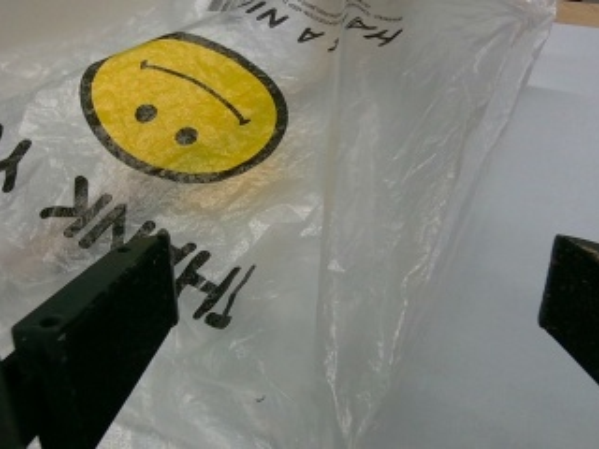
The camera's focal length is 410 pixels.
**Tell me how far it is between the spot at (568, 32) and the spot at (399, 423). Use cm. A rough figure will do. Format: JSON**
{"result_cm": 31}

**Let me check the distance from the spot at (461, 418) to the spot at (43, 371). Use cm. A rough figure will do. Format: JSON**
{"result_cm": 13}

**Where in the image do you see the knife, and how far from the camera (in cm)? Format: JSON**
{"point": null, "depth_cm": null}

